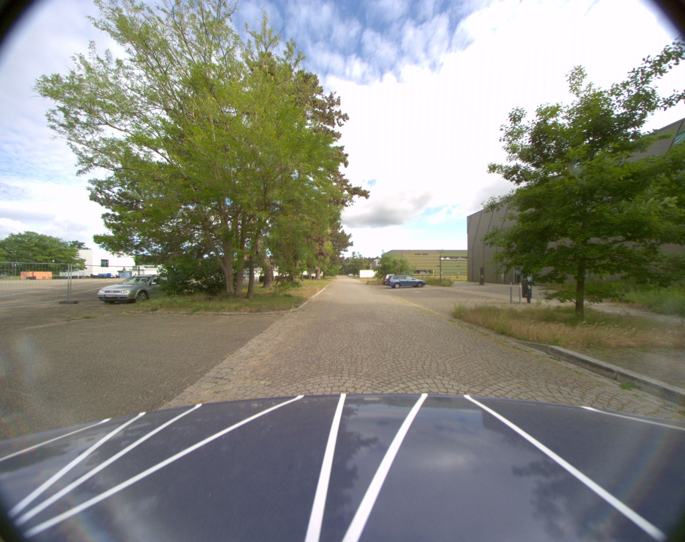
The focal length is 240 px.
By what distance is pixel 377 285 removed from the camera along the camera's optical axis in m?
34.5

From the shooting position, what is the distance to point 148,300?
1286 centimetres

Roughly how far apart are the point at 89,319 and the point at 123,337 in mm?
4116

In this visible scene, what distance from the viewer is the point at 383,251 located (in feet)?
128

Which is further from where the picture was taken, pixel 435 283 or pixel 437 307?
pixel 435 283

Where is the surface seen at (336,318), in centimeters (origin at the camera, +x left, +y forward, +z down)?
(29, 923, 170)

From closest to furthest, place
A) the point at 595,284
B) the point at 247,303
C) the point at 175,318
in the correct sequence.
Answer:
1. the point at 175,318
2. the point at 247,303
3. the point at 595,284

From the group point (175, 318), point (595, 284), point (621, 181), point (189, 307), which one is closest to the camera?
point (621, 181)

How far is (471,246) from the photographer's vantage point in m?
35.6

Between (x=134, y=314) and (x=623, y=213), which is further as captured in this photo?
(x=134, y=314)

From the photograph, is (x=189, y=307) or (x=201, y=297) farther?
(x=201, y=297)

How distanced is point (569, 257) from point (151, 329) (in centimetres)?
1188

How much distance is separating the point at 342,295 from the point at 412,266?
60.4 metres

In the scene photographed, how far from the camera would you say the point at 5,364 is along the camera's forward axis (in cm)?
448

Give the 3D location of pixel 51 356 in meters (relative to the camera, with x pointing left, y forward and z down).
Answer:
(5.96, 4.90, 1.67)

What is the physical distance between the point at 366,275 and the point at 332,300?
2407 inches

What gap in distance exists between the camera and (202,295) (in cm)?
1231

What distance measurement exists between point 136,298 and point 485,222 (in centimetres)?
3635

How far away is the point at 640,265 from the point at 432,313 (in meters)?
6.22

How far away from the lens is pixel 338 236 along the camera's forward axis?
4281cm

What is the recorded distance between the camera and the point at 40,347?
5.49 m

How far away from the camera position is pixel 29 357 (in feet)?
15.9

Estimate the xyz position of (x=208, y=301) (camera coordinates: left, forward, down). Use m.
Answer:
(6.46, 11.49, 1.35)
